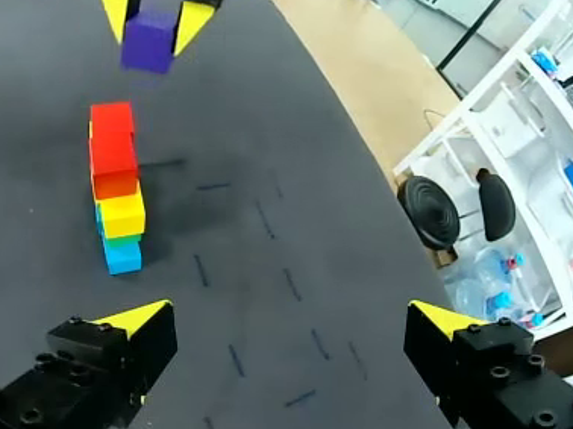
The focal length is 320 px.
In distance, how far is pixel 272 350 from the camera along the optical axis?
0.912 ft

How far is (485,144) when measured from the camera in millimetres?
1185

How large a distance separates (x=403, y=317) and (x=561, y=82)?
1.326 metres

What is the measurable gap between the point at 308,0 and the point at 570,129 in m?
2.361

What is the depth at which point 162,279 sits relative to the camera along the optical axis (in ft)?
0.886

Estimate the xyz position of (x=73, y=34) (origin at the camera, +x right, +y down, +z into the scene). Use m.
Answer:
(-0.335, -0.269, 0.355)

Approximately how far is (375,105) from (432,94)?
0.916 meters

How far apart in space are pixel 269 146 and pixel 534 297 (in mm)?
1439

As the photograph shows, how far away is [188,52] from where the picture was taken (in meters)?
0.430

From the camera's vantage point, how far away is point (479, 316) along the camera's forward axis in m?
0.915

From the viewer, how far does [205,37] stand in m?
0.464

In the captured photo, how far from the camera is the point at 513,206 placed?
933 mm

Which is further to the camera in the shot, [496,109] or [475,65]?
[475,65]

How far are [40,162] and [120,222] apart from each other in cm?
17.0

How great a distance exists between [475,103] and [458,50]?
6.231 feet

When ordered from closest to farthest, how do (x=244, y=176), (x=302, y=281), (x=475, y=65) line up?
(x=302, y=281) < (x=244, y=176) < (x=475, y=65)

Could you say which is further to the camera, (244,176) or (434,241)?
(434,241)

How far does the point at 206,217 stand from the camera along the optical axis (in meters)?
0.318

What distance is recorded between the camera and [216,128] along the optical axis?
37.9 cm

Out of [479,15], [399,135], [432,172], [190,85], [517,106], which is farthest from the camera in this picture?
[479,15]

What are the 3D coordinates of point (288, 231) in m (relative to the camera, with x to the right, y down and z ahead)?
(0.002, 0.018, 0.349)

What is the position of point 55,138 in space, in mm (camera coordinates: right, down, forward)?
(-257, -78, 280)

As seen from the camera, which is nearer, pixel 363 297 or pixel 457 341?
pixel 457 341
